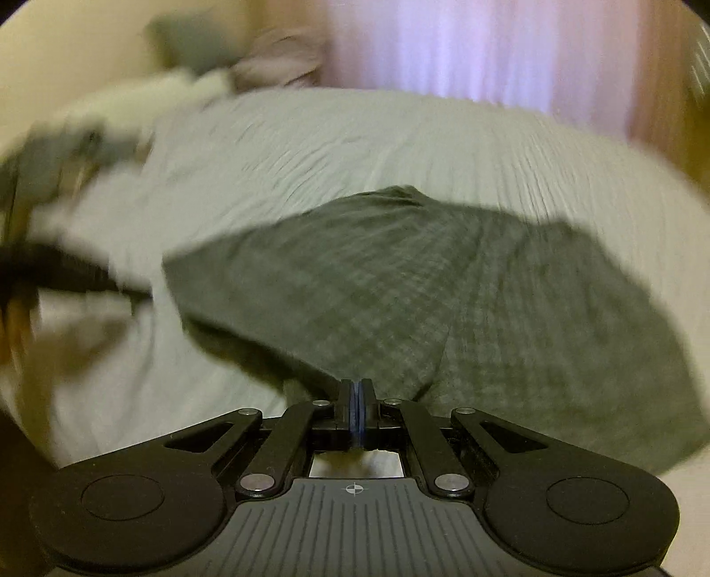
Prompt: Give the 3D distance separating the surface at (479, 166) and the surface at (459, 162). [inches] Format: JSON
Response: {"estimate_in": 1.5}

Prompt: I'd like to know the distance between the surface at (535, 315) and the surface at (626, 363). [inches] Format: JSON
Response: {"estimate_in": 3.9}

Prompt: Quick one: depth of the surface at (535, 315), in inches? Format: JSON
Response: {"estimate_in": 10.3}

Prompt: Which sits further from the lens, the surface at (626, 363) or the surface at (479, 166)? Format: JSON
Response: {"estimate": "surface at (479, 166)"}

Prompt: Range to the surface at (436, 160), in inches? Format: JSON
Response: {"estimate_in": 22.6}

